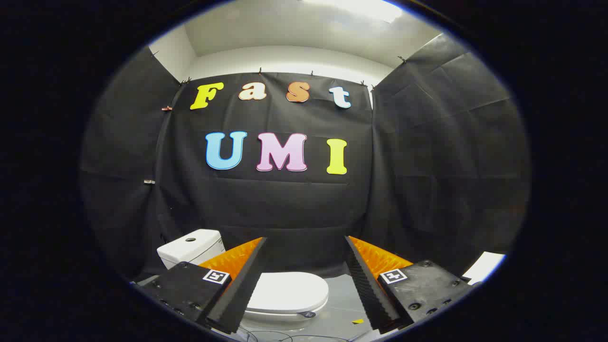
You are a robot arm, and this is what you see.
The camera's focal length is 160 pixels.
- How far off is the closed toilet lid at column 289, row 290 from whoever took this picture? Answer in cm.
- 50.1 centimeters
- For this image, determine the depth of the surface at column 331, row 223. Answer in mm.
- 1141 millimeters
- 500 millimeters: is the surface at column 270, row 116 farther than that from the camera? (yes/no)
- yes
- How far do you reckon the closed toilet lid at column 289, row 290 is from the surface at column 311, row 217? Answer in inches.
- 25.5 inches
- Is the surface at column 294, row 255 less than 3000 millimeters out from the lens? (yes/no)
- yes
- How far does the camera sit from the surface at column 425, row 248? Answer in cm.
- 65.1 centimeters
